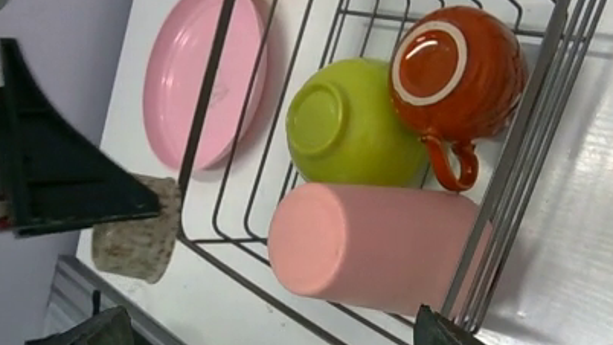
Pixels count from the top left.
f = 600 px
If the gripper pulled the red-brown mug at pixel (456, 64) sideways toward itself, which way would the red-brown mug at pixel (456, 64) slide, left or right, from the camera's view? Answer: Left.
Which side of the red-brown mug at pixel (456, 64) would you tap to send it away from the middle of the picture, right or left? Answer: Left.
